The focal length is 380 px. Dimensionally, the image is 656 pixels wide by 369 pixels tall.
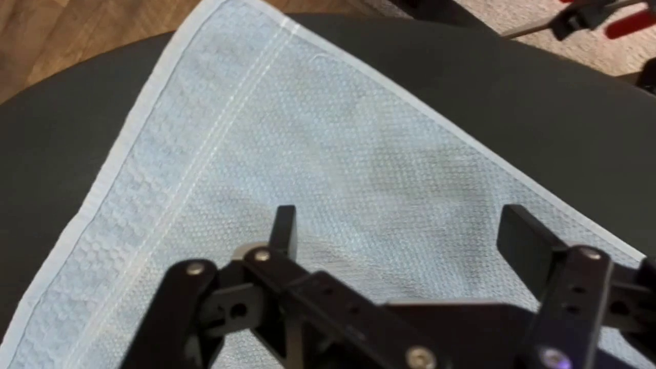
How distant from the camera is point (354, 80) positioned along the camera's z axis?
0.272 meters

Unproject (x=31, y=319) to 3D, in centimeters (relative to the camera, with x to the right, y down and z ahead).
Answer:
(-24.5, 11.0, 30.8)

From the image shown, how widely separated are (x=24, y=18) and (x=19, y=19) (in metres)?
0.013

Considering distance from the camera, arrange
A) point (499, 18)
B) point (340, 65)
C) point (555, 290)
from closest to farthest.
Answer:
point (555, 290)
point (340, 65)
point (499, 18)

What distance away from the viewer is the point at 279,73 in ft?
0.887

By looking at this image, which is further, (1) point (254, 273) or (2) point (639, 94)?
(2) point (639, 94)

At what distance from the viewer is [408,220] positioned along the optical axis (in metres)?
0.290

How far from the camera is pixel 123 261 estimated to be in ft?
0.974

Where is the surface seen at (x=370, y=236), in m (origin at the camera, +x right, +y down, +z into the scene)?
(0.031, 0.040, 0.292)

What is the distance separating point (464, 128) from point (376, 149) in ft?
0.220

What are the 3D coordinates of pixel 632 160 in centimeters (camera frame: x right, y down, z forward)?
(22.8, -1.9, 28.5)

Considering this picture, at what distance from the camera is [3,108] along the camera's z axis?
27.7 centimetres

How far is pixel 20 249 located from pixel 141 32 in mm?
879

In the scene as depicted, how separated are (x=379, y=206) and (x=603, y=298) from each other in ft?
0.660

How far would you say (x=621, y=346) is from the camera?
30.8cm

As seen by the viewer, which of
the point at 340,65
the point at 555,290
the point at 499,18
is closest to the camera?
the point at 555,290

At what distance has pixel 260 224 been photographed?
11.43 inches

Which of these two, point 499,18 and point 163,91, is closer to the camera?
point 163,91

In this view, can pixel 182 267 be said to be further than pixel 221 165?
No

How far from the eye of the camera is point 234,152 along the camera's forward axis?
0.280m

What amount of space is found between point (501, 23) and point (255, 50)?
941 millimetres

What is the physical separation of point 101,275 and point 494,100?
332mm

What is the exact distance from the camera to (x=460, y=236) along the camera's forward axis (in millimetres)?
293
